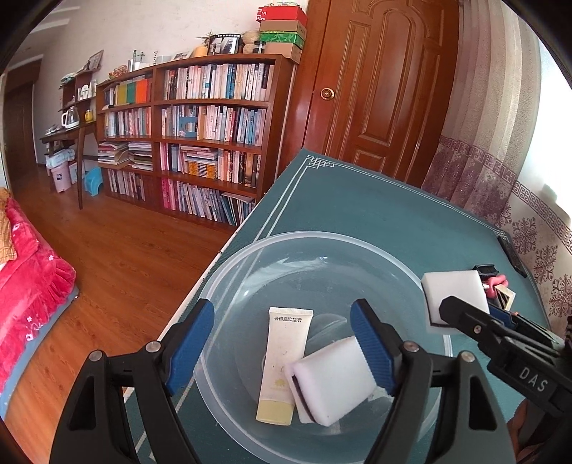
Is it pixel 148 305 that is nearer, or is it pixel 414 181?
pixel 148 305

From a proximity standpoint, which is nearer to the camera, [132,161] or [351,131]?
[351,131]

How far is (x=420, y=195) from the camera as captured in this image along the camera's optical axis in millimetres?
491

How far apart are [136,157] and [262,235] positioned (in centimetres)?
160.6

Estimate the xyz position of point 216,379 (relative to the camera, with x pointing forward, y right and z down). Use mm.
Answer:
(119, -43, 88)

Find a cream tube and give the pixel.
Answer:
[284,361]

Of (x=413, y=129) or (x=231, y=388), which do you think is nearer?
(x=231, y=388)

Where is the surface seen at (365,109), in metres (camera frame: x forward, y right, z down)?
(0.946, 0.441, -0.713)

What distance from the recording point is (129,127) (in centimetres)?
118.0

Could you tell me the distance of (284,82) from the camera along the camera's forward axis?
892 mm

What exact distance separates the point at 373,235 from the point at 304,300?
173mm

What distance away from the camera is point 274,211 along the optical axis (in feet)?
1.069

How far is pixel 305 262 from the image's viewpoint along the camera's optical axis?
23.2 cm

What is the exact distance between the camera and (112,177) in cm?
147.3

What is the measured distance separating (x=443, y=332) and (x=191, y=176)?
4.780 ft

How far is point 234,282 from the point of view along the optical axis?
0.186 m

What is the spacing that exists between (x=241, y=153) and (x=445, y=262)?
112.6 cm

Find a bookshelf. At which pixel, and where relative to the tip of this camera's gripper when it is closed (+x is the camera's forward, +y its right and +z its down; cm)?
[200,143], offset (99.1, -47.3, -62.2)

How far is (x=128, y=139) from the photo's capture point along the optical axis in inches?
46.94
